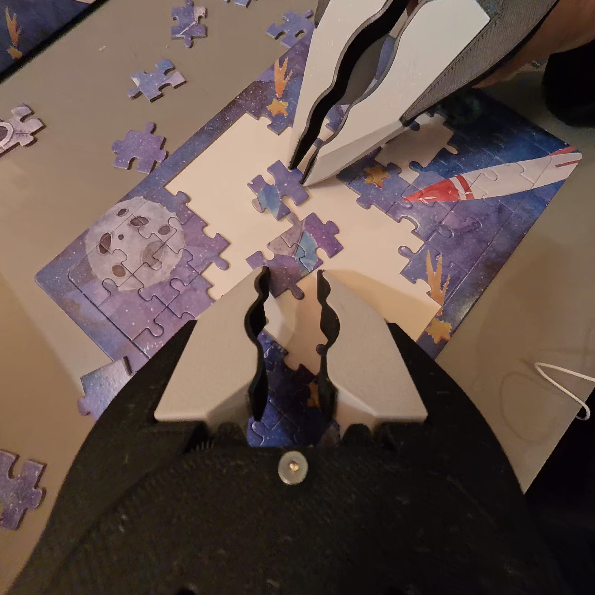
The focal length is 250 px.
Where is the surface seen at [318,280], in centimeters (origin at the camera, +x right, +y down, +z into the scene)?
(1.2, -1.0, 14.2)

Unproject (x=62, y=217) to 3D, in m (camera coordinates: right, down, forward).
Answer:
(-0.155, -0.053, 0.164)

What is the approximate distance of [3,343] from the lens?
14.7 cm

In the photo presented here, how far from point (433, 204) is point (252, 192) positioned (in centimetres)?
12.1

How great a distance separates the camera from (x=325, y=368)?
78 millimetres

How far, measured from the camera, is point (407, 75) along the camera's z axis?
112 mm

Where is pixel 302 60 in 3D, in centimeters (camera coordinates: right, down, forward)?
(0.4, -18.1, 19.1)

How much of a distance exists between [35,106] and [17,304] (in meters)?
0.149

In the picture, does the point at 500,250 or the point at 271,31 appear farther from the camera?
the point at 271,31

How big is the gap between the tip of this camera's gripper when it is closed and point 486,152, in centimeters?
15.8

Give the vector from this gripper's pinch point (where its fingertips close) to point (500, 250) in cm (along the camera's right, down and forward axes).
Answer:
(12.9, -1.5, 0.6)

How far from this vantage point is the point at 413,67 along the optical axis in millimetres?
111

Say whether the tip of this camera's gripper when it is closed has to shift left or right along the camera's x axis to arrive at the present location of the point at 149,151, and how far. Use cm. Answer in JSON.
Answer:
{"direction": "left", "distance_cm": 10.3}

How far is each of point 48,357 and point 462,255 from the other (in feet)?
0.843

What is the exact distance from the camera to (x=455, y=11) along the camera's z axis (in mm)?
98

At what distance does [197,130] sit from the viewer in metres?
0.179

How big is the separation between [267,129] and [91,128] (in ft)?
0.415

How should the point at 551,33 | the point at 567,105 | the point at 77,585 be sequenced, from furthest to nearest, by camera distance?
the point at 567,105 > the point at 551,33 > the point at 77,585

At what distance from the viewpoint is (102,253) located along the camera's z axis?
15.9cm

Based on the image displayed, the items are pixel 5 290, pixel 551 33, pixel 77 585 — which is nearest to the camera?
pixel 77 585

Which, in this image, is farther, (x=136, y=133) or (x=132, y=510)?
(x=136, y=133)

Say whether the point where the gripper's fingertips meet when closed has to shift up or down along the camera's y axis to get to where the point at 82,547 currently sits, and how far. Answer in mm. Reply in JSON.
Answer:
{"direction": "down", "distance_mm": 55}

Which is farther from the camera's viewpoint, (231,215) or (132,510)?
(231,215)

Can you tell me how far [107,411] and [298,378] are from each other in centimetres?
9.4

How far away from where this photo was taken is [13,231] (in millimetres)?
162

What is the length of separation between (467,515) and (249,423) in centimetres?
11.3

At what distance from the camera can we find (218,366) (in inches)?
3.00
